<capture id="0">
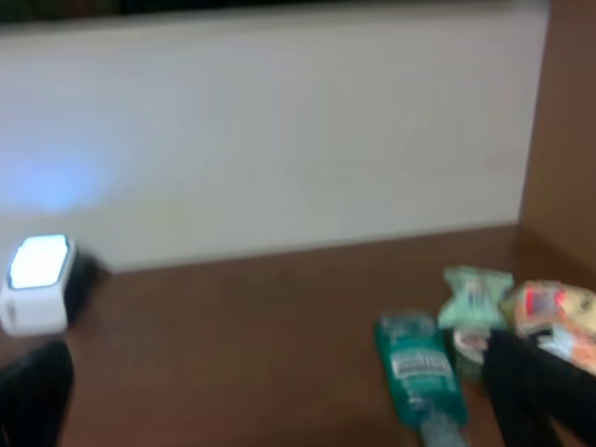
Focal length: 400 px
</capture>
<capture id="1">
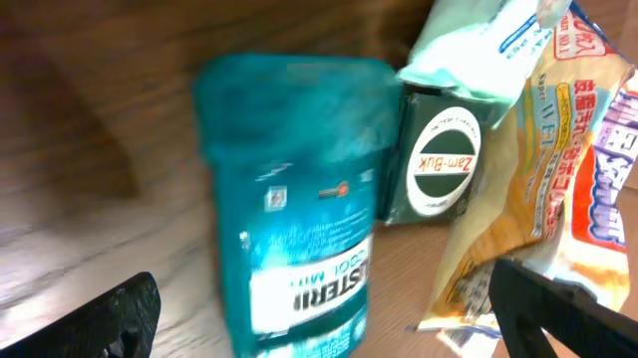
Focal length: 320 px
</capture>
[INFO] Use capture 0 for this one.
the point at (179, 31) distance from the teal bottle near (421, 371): 20.2 in
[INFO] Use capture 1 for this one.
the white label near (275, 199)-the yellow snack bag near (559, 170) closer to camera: The white label
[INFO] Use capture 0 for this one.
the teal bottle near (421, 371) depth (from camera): 16.3 in
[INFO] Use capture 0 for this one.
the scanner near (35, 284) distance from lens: 19.7 in
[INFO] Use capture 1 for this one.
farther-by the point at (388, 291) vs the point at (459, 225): 1.6 in
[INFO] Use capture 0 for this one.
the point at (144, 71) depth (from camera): 21.4 in
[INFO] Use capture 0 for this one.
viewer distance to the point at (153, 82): 21.7 in
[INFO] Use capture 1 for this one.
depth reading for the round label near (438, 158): 6.3 in
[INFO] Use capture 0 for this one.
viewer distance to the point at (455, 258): 26.6 in
